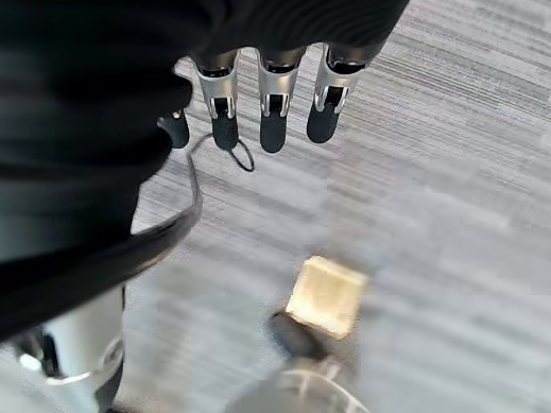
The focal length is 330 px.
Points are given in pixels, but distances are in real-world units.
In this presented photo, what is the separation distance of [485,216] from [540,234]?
101 mm

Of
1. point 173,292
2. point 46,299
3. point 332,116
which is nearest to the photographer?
point 46,299

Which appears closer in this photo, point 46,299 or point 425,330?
point 46,299

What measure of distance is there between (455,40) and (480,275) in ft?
1.485

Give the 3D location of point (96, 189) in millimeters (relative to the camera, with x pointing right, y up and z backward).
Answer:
(-36, 4, -65)

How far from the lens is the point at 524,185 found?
66.4 cm

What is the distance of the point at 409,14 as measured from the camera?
0.718 meters

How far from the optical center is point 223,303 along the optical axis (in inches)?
22.55

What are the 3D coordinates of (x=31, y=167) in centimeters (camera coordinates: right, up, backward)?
(-4.3, 0.7, -5.6)

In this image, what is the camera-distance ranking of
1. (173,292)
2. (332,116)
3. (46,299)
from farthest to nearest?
(173,292)
(332,116)
(46,299)

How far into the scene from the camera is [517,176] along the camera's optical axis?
2.186 feet

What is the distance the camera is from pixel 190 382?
54.4cm

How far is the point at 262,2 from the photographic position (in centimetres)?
7.1

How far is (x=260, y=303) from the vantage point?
57.7 centimetres

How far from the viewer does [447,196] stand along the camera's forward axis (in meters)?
0.650

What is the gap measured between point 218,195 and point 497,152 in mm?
525

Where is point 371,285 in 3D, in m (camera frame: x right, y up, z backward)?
(0.168, -0.140, -0.607)

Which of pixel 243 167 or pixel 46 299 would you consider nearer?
pixel 46 299

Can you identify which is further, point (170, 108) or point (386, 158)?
point (386, 158)

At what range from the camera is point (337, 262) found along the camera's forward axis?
1.998 ft

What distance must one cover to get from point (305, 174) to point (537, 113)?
0.455 m

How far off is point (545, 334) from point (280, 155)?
55.7 cm

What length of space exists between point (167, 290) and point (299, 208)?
0.922ft
